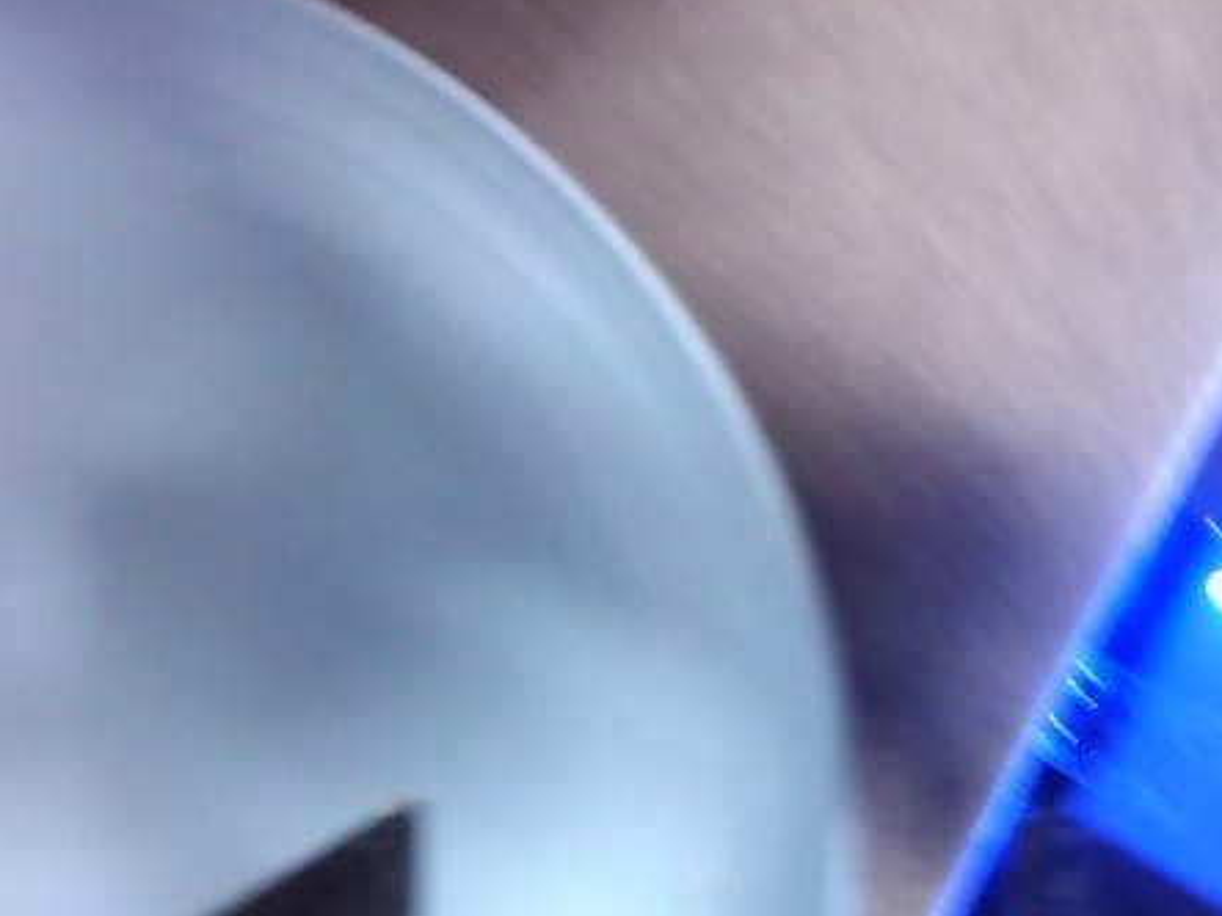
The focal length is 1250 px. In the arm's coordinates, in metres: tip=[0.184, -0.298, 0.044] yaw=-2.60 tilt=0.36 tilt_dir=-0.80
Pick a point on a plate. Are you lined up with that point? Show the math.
Plate: at (235, 475)
Where the gripper would land: (740, 795)
Error right in the image ≈ -0.070 m
Error up in the image ≈ 0.042 m
Image right, in the arm's axes = (cos(yaw), sin(yaw)) = (cos(-2.60), sin(-2.60)) = (-0.857, -0.516)
Image up, in the arm's axes = (-sin(yaw), cos(yaw)) = (0.516, -0.857)
Move = error right × image right + error up × image up = -0.070 × (-0.857, -0.516) + 0.042 × (0.516, -0.857) = (0.082, 0.000) m
Target = tip + move = (0.184, -0.298) + (0.082, 0.000) = (0.266, -0.298) m
Length of the move = √(0.082² + 0.000²) = 0.082 m
Lined up (within 0.02 m)? 0.082 ≥ 0.02, so no
